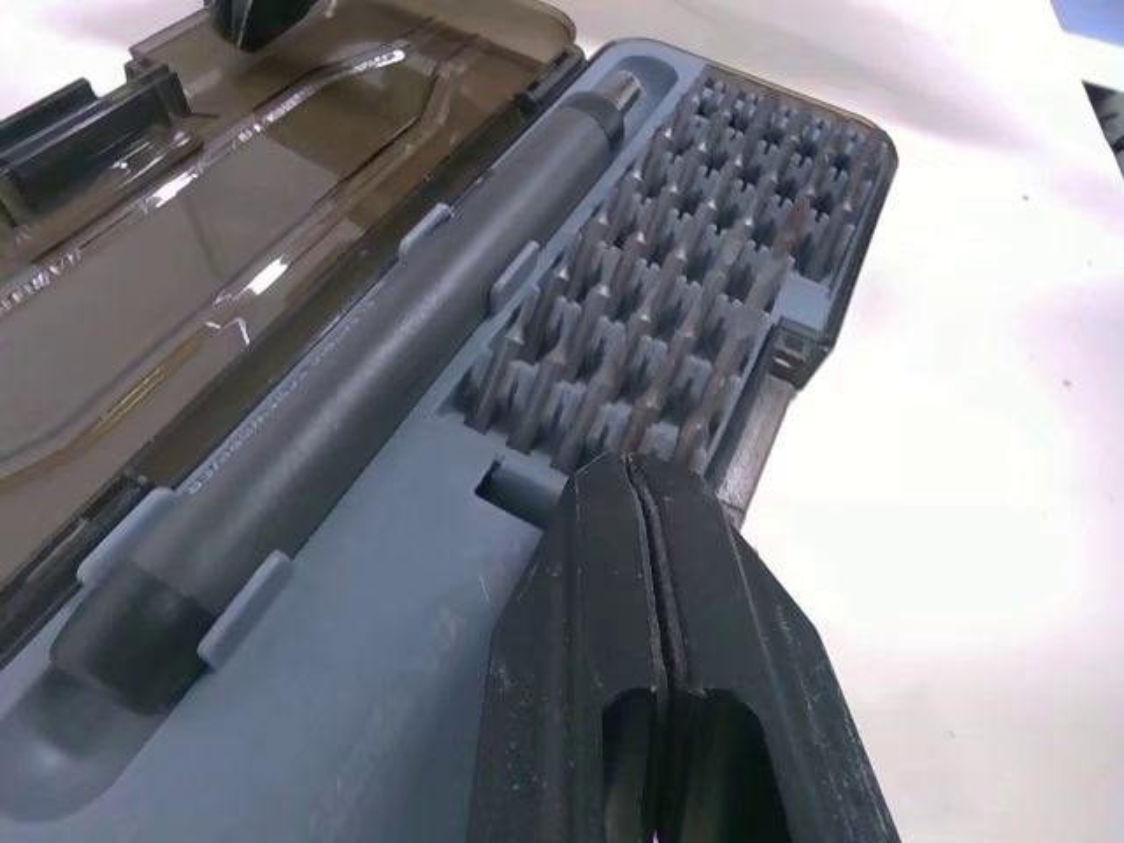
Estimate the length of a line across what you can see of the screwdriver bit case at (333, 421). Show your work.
True size ≈ 12.1 cm
Opposite edges: (37, 421), (778, 421)
Size in the image = 778 − 37 = 741 px
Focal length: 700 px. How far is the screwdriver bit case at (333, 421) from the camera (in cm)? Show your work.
Depth = focal length × true size / size in the image = 700 × 12.1 / 741 = 11.4 cm
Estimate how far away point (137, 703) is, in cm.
7.9
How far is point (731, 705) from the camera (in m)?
0.06
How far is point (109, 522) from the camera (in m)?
0.09
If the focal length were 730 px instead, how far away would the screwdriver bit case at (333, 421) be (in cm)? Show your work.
Depth = focal length × true size / size in the image = 730 × 12.1 / 741 = 11.9 cm
